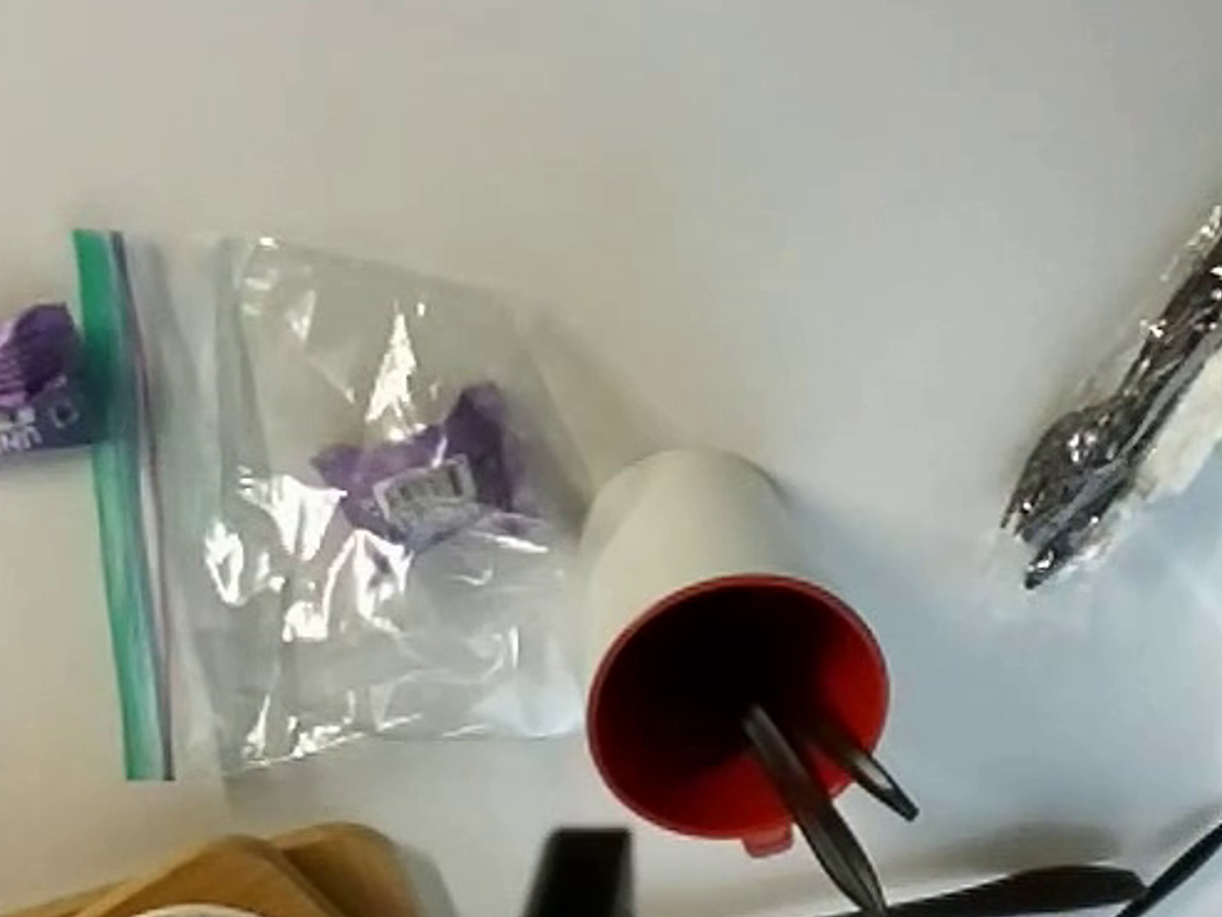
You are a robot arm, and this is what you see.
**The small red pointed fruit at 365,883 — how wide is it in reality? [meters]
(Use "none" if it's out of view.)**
none

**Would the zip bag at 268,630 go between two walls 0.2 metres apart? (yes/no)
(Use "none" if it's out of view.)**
Yes.

